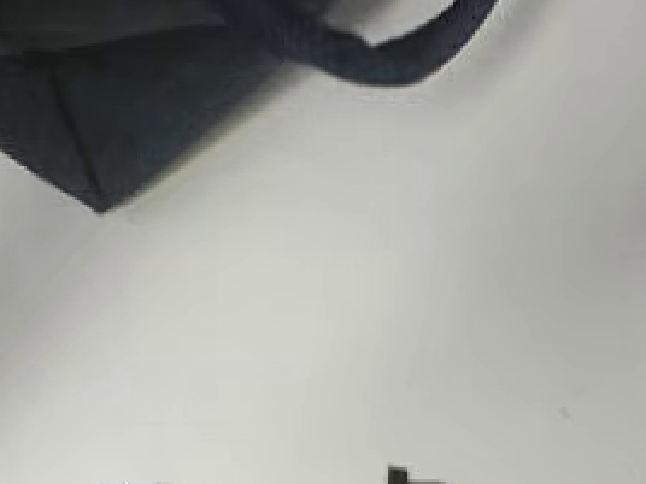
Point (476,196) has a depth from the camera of 417mm.
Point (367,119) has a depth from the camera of 425mm.
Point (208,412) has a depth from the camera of 407mm.
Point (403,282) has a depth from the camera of 412mm.
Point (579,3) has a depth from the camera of 429mm.
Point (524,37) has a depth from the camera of 428mm.
